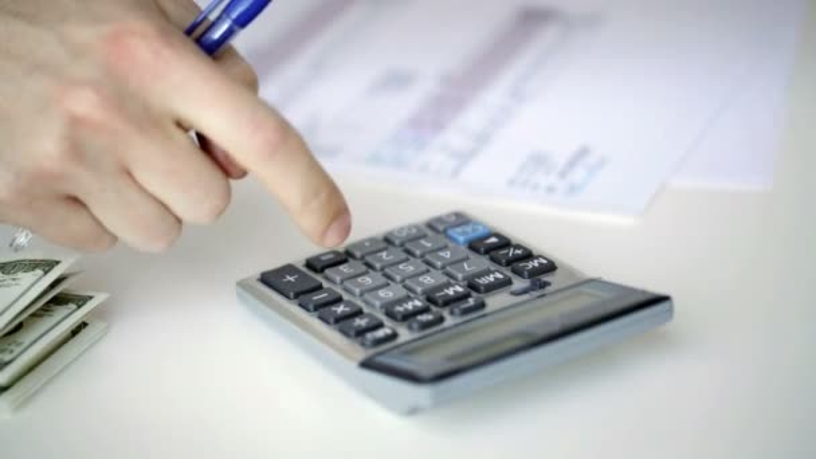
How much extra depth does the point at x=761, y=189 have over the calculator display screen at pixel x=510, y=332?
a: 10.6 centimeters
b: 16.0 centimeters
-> b
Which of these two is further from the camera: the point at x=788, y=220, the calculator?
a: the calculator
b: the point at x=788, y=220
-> b
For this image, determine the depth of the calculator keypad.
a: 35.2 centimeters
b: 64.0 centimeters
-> b
